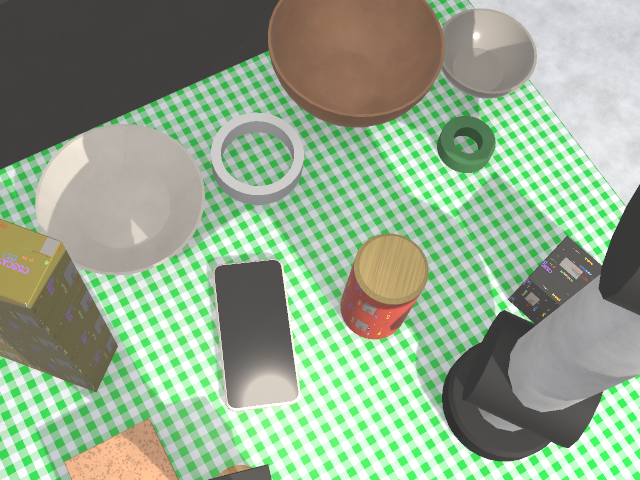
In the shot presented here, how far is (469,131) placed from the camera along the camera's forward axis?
917mm

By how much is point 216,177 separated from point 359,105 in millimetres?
181

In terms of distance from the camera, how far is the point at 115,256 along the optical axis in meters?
0.831

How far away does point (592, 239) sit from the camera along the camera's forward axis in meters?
0.892

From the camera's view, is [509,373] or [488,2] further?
[488,2]

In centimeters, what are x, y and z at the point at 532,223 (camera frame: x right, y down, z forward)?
(22.6, -1.8, 89.4)

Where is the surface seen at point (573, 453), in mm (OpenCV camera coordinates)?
(243, 205, 805)

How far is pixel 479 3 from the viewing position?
2.041 m

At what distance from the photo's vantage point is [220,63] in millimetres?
1503

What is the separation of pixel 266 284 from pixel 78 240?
0.192 metres

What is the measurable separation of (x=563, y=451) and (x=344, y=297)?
0.843 ft

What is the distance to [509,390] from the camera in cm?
68.0

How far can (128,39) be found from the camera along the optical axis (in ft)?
4.277

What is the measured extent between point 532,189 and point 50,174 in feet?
1.659

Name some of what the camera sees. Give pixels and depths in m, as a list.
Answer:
- bowl (356, 57): 0.949 m

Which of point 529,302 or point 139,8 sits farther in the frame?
point 139,8

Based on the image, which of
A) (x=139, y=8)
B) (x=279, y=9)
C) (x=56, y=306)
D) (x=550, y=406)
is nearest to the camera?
(x=56, y=306)

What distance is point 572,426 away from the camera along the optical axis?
0.678m
